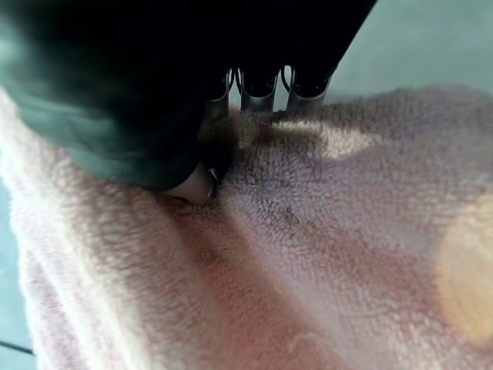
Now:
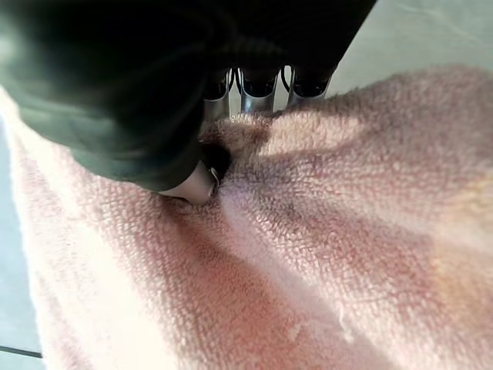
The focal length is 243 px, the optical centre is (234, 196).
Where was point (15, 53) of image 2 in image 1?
on the gripper
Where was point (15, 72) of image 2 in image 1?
on the gripper
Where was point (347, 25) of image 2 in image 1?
on the gripper
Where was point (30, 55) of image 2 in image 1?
on the gripper
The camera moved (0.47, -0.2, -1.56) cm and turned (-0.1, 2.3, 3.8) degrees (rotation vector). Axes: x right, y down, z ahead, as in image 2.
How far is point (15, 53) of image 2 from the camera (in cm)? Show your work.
Same point in image 1: it moves with the camera, so can't triangulate
Depth by eye ~ 4.4 cm
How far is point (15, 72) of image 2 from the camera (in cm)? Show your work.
Same point in image 1: it moves with the camera, so can't triangulate
Depth by eye ~ 4.7 cm
